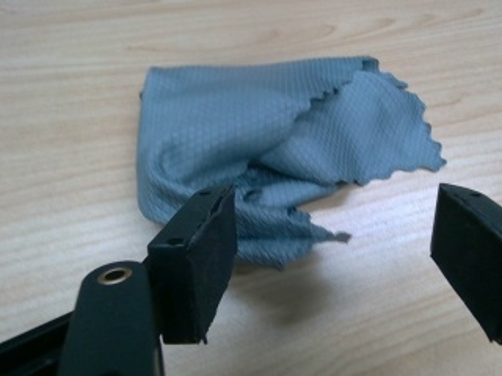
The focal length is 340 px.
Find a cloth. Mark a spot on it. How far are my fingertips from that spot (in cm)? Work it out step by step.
Where the fingertips would meet: pixel (333, 207), depth ≈ 11.2 cm
Cloth: pixel (284, 157), depth ≈ 15.0 cm
Forward = object depth - fingertip depth = 15.0 - 11.2 = 3.8 cm
Right of the fingertips ≈ -1.8 cm
Down from the fingertips ≈ -2.0 cm
Total distance = √(forward² + right² + down²) = √(3.8² + (-1.8)² + (-2.0)²) = 4.7 cm
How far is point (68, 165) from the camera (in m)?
0.161
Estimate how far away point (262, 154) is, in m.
0.149
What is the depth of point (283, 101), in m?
0.145
